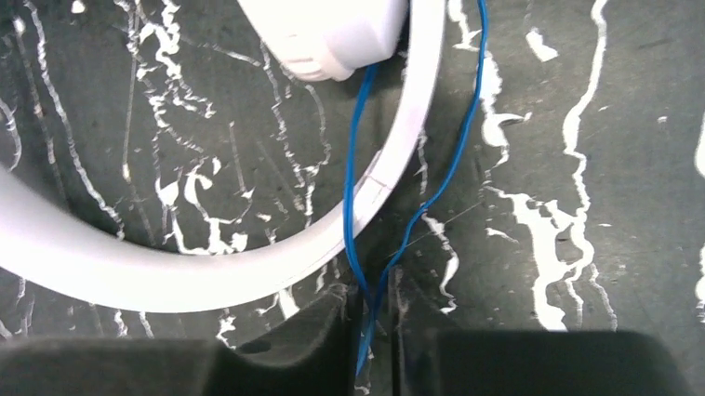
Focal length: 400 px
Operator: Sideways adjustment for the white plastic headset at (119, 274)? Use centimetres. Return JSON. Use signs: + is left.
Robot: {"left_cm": 9.5}
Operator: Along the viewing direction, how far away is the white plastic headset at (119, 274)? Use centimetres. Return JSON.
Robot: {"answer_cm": 15.0}
